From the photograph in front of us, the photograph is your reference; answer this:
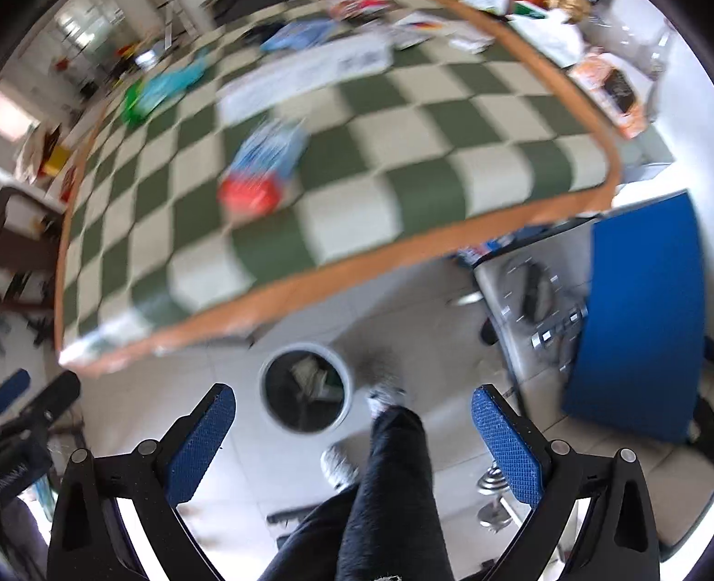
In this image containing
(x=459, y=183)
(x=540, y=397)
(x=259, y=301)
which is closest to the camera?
(x=459, y=183)

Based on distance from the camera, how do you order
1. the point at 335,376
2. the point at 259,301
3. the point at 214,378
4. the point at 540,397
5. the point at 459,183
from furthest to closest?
the point at 214,378 > the point at 335,376 > the point at 540,397 > the point at 259,301 > the point at 459,183

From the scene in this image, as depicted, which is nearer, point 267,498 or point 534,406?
point 534,406

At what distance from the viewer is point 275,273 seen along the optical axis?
253 millimetres

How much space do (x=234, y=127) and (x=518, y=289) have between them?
1.747 ft

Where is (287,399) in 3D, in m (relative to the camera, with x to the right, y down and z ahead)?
(-0.202, 0.314, 0.753)

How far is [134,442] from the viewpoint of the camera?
0.922 m

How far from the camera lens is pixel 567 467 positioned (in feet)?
0.172

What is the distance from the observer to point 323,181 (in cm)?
24.0

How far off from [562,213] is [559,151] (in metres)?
0.078

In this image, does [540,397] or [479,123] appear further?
[540,397]

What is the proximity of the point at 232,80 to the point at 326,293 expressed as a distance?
1.168 feet

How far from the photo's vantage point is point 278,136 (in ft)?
0.742

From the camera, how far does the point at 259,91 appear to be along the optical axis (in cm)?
25.2

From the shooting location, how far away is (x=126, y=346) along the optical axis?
279 mm

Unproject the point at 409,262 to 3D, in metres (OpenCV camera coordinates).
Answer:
(0.055, -0.029, 0.288)

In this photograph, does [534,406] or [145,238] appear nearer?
[145,238]

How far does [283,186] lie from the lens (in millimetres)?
243

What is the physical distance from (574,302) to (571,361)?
121 mm

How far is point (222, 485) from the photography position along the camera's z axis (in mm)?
858

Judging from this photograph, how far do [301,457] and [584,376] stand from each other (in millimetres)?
908

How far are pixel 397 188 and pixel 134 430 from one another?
60.51 inches

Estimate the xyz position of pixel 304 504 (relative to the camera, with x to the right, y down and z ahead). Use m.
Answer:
(-0.195, 0.802, 0.821)
